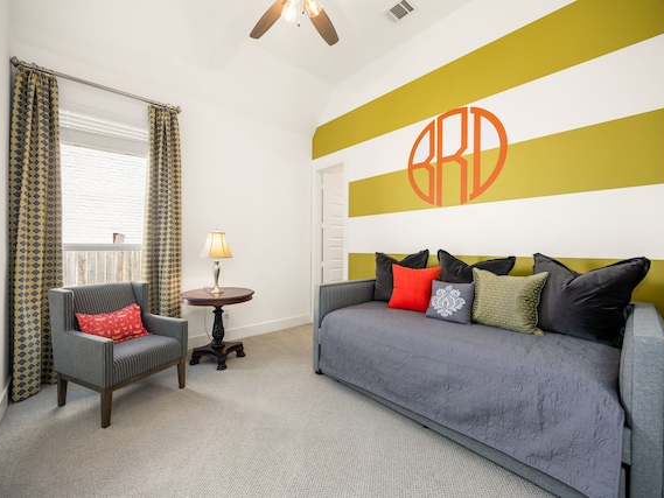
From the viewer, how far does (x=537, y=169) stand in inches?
94.2

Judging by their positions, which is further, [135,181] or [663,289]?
[135,181]

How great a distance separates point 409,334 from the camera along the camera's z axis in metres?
2.03

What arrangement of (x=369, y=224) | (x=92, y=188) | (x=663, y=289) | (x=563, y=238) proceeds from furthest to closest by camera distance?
(x=369, y=224) → (x=92, y=188) → (x=563, y=238) → (x=663, y=289)

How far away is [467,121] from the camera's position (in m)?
2.75

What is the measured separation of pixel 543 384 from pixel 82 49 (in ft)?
13.3

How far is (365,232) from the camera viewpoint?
3661mm

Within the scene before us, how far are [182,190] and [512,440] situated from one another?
338 centimetres

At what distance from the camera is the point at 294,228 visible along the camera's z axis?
165 inches

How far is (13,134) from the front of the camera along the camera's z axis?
2.15 m

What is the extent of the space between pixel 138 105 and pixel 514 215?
360cm

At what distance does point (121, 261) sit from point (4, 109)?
1.41m

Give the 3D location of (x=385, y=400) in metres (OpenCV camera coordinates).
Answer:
(0.37, 1.05, 2.11)

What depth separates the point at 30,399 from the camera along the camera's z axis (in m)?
2.10

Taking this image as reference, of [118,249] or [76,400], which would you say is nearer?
[76,400]

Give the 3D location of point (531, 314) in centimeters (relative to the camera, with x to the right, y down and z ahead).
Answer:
(124, 41, 194)

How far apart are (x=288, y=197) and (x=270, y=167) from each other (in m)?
0.47

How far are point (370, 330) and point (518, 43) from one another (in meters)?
2.55

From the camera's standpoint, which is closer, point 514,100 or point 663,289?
point 663,289

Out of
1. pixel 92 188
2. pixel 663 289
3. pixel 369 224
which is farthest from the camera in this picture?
pixel 369 224

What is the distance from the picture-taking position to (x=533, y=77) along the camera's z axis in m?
2.40

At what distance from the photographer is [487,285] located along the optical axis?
84.9 inches

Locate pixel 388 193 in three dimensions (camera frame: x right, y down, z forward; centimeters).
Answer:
(62, -63, 339)
